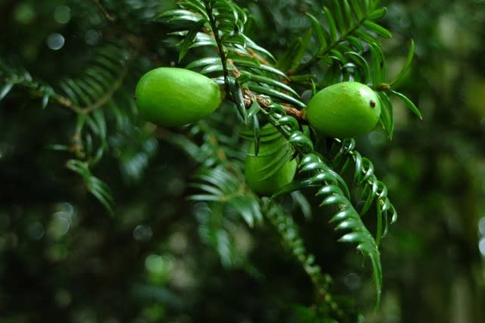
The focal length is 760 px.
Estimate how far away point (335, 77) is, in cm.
31.6
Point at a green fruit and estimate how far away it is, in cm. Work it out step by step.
Pixel: (176, 96)
Opposite edges: (136, 95), (220, 97)
Apparent size = sqrt((220 - 136)^2 + (97 - 95)^2) = 84 px
True size: about 3.0 cm
Depth = focal length * true size / apparent size = 760 * 3.0 / 84 = 27.1 cm
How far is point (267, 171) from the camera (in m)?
0.290
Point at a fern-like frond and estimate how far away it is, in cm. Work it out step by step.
Pixel: (342, 211)
Opposite edges: (308, 154), (379, 299)
Apparent size = sqrt((379 - 308)^2 + (299 - 154)^2) = 161 px
True size: about 5.5 cm
Depth = focal length * true size / apparent size = 760 * 5.5 / 161 = 26.0 cm
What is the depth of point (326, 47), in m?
0.334
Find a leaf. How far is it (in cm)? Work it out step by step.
Pixel: (405, 66)
Opposite edges: (392, 86), (414, 42)
Apparent size = sqrt((414 - 392)^2 + (86 - 42)^2) = 49 px
True size: about 1.9 cm
Depth = focal length * true size / apparent size = 760 * 1.9 / 49 = 29.5 cm
